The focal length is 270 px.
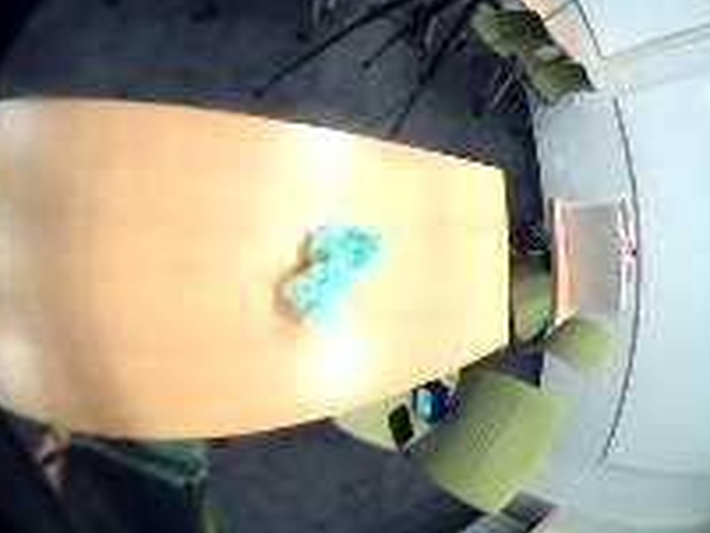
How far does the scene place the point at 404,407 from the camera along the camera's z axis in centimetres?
85.7

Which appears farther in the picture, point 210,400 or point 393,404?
point 393,404

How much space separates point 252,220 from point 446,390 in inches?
32.95

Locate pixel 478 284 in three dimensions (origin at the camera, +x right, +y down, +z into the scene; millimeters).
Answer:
(266, 42, 544)

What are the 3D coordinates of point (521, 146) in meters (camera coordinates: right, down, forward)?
(1.485, -1.044, 1.968)

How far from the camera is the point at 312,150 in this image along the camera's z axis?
1.151 feet

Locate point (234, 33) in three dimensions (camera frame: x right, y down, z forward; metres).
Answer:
(-0.565, -1.048, 0.868)

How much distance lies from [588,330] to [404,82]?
167.6 cm

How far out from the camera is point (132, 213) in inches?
9.84

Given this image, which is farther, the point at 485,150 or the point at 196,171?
the point at 485,150

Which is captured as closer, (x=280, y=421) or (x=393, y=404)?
(x=280, y=421)

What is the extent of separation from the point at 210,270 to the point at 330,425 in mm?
1228

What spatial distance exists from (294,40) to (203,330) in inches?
54.28

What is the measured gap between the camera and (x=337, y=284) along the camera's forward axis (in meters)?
0.318

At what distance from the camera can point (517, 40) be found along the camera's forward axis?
100.5cm

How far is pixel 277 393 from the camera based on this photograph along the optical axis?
34.9 cm

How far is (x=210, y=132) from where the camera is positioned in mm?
284

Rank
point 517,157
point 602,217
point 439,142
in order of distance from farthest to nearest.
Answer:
point 517,157
point 439,142
point 602,217

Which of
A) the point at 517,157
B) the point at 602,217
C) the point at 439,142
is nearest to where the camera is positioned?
the point at 602,217

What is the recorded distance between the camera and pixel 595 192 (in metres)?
1.773

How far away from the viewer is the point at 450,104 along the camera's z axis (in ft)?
4.981

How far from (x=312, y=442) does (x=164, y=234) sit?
129.7 centimetres

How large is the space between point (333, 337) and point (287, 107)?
1.052 metres
